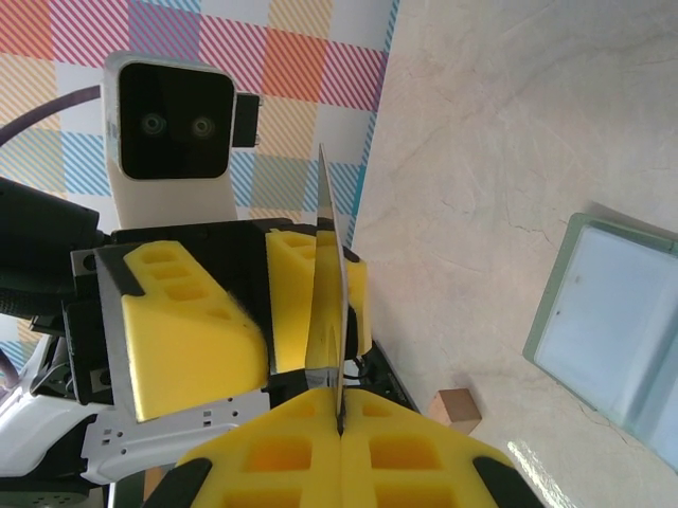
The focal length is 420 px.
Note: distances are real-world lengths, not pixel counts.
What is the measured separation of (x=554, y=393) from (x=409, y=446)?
0.252 m

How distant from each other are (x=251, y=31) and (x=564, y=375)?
55.2 centimetres

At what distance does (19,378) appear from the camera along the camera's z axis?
32.2 centimetres

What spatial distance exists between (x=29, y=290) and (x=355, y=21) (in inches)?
21.98

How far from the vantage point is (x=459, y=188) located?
0.393m

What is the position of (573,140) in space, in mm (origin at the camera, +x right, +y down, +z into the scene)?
(156, -75, 269)

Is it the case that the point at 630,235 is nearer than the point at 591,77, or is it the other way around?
the point at 630,235

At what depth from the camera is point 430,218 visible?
0.443 meters

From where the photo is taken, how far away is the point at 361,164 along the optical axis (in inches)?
27.06

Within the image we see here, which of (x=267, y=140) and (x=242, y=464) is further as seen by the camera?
(x=267, y=140)

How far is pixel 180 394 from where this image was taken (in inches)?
4.17

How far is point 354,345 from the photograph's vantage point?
0.395ft

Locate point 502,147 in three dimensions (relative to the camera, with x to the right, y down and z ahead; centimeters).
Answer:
(13.7, -8.8, 33.7)

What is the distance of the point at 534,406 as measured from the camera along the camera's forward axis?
0.955ft

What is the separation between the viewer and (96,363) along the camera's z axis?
0.158 metres

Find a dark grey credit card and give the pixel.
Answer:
(326,265)

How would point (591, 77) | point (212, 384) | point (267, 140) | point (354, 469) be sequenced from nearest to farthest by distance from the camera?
point (354, 469), point (212, 384), point (591, 77), point (267, 140)

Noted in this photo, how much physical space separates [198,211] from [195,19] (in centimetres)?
48.6
